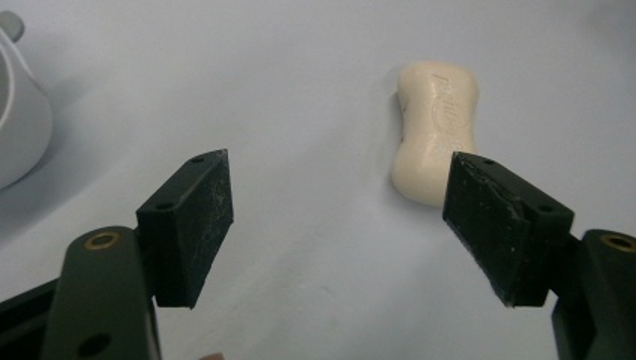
[INFO] measured depth of point (462, 333): 6.8 inches
[INFO] point (581, 290) to point (369, 206) dist: 5.1 inches
[INFO] soap in frame: yes
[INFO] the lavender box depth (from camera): lavender box not found
